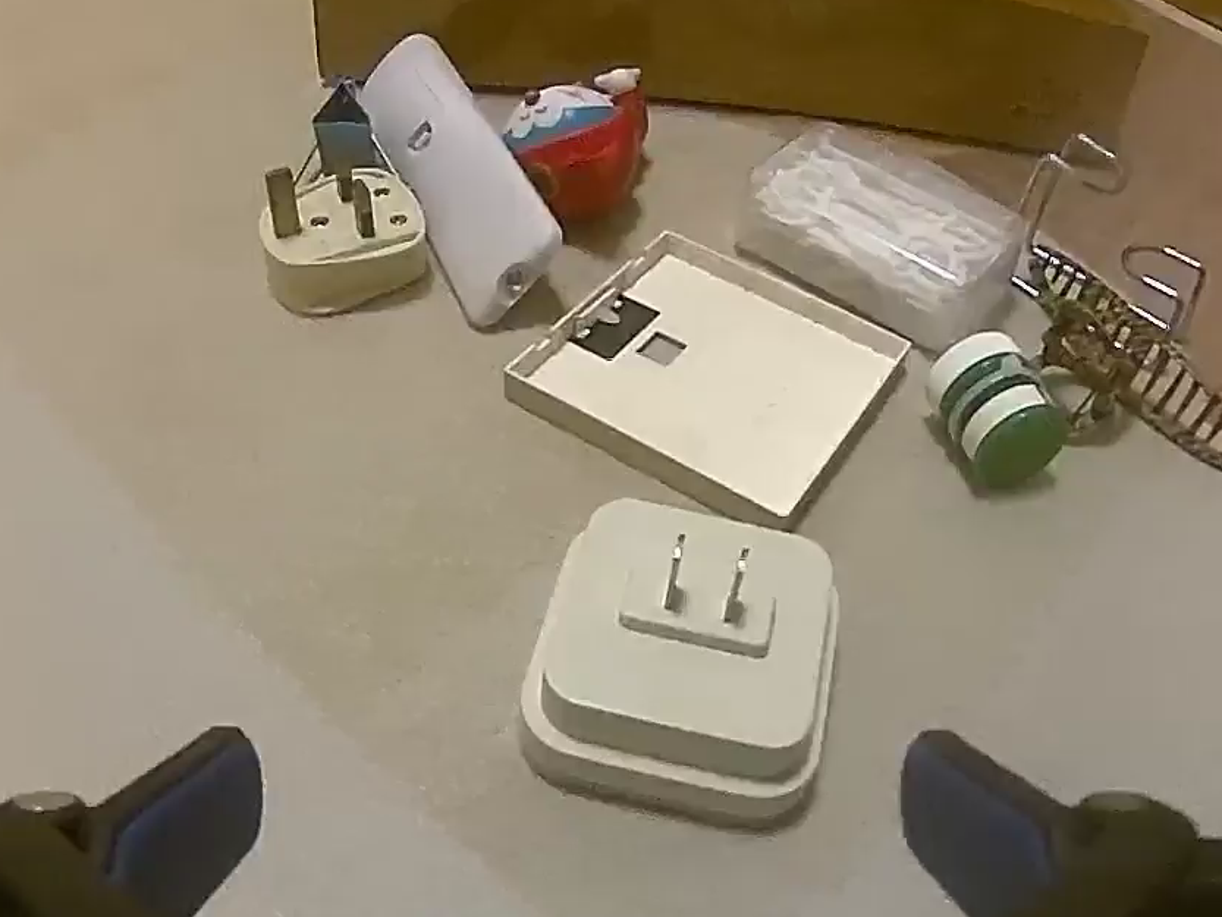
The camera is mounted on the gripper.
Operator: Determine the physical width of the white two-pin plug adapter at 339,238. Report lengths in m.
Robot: 0.051
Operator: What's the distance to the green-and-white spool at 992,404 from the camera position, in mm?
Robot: 281
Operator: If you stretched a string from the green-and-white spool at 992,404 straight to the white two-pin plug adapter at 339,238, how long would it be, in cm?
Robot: 19.6
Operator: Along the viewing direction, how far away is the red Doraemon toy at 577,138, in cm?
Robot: 33.2
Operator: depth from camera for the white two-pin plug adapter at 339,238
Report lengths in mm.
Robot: 321
